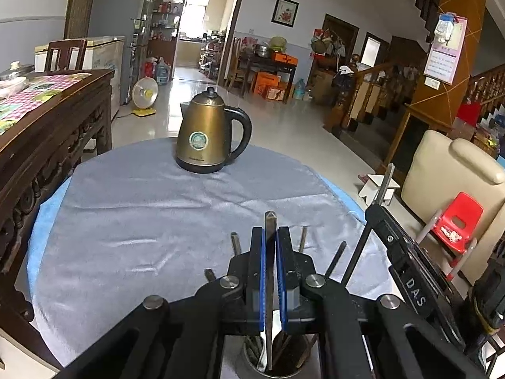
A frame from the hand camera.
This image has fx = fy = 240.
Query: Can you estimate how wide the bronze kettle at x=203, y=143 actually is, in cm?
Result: I'd estimate 20.4 cm.
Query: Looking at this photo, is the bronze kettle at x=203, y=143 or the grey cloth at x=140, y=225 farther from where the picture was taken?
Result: The bronze kettle is further.
